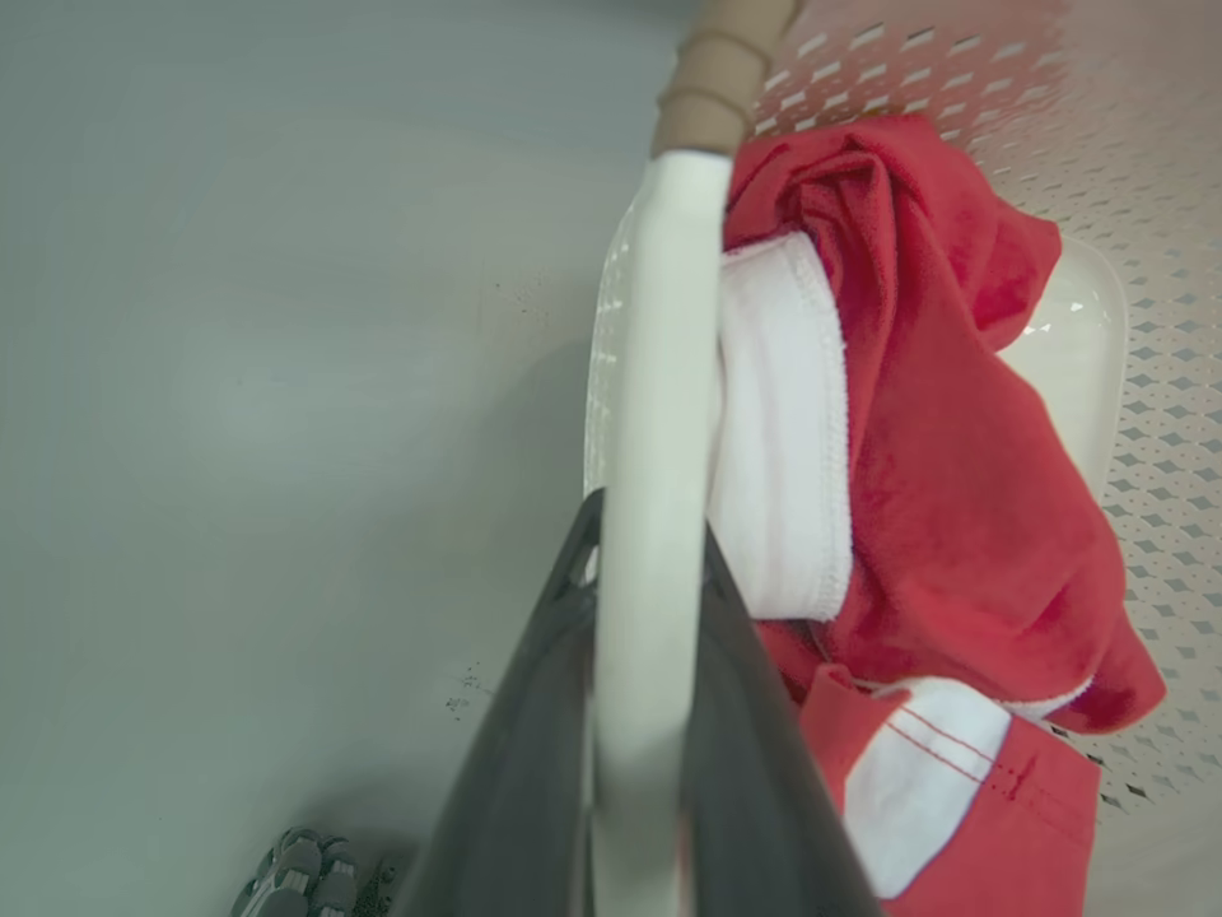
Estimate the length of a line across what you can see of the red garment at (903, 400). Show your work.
Physical size ≈ 12.4 cm
Edge pixels: (840, 126), (969, 685)
Apparent size = √((969 − 840)² + (685 − 126)²) = 574 px
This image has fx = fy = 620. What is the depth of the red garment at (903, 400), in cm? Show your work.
Distance from the camera = focal length × physical size ÷ apparent size = 620 × 12.4 ÷ 574 = 13.4 cm
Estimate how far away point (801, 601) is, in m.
0.137
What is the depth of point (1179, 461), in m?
0.250
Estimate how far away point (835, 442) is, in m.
0.128
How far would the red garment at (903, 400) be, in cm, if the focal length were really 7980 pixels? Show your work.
Distance from the camera = focal length × physical size ÷ apparent size = 7980 × 12.4 ÷ 574 = 172.4 cm
